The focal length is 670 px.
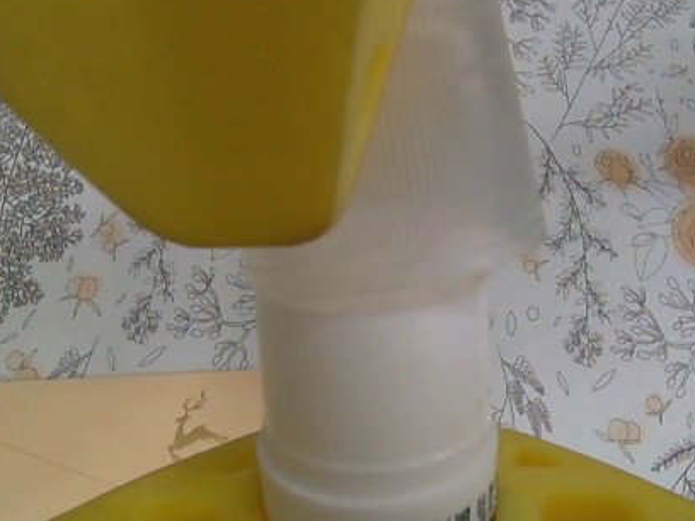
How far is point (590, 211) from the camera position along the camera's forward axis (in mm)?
321

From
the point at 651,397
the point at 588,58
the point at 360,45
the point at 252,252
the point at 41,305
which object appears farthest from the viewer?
the point at 588,58

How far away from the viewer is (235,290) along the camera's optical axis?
1.032ft

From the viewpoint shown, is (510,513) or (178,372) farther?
(178,372)

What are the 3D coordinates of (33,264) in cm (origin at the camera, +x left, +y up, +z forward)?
(15.1, -0.2, 32.4)

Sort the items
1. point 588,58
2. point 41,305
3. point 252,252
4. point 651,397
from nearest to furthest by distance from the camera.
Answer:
point 252,252 < point 651,397 < point 41,305 < point 588,58

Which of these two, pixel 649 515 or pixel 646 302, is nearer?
pixel 649 515

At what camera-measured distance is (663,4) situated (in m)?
0.363

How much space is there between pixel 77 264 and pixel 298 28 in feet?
1.037

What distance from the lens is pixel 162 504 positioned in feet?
0.244

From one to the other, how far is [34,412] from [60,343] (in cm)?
3.2

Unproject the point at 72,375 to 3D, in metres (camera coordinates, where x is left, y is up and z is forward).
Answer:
(0.123, -0.051, 0.304)

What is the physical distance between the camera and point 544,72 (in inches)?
13.77

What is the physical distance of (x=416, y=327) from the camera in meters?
0.057

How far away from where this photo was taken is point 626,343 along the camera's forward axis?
29.8 centimetres

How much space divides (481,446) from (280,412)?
0.020m

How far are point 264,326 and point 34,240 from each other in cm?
30.4

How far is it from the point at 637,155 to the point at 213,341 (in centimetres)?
22.8

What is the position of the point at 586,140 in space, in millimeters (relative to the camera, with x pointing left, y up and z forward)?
(-123, 62, 334)

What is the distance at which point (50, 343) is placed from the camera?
12.20 inches

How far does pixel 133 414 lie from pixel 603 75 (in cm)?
29.0

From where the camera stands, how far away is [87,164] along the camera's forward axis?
44mm

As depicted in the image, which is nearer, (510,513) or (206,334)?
(510,513)
